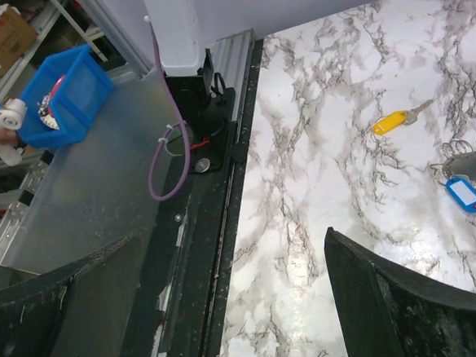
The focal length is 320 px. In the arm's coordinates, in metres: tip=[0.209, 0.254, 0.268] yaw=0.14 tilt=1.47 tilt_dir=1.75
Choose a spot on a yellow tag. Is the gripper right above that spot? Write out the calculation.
Yellow tag: pixel (396, 118)
Spot straight below the gripper: (326, 336)
Offset right in the picture: about 0.140 m
Offset up in the picture: about 0.272 m
Picture right, in the arm's axes = (cos(yaw), sin(yaw)) = (cos(0.14), sin(0.14)) = (0.990, 0.140)
Picture up, in the arm's axes = (-sin(yaw), cos(yaw)) = (-0.140, 0.990)
Move = offset right * picture right + offset up * picture up = 0.140 * (0.990, 0.140) + 0.272 * (-0.140, 0.990) = (0.101, 0.289) m
Target = tip + move = (0.209, 0.254) + (0.101, 0.289) = (0.310, 0.543) m
Distance to move = sqrt(0.101^2 + 0.289^2) = 0.306 m
Lined up (within 0.02 m)? 0.306 >= 0.02, so no
